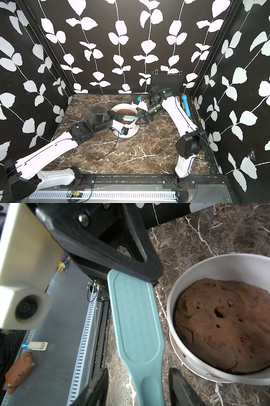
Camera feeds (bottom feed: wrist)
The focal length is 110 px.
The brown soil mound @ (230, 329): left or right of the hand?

Right!

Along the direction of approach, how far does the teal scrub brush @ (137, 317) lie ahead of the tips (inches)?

It's 0.3 inches.

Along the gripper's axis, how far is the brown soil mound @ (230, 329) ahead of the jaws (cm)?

Around 10.7 centimetres forward.

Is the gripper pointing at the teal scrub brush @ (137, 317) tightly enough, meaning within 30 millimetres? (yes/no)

no

